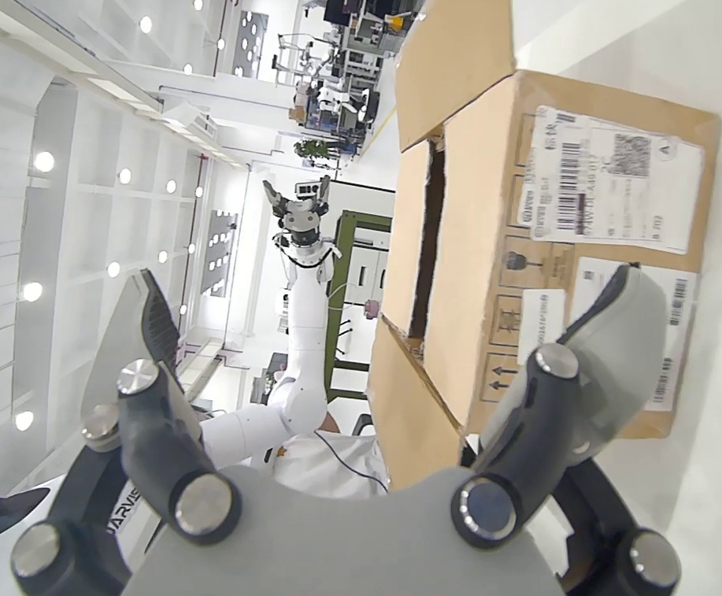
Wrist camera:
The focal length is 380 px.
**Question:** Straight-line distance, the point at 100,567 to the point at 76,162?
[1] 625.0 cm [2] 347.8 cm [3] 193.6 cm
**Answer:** 1

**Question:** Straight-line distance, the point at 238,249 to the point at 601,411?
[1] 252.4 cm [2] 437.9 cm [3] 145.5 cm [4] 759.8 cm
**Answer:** 4

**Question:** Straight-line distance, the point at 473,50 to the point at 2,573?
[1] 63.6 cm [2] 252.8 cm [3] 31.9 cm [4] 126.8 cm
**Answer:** 1

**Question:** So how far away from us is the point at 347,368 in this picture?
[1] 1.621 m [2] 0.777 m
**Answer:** 1

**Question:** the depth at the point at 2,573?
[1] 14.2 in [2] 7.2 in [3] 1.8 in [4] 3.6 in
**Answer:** 1

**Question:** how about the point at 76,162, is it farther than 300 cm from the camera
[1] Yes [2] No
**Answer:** 1

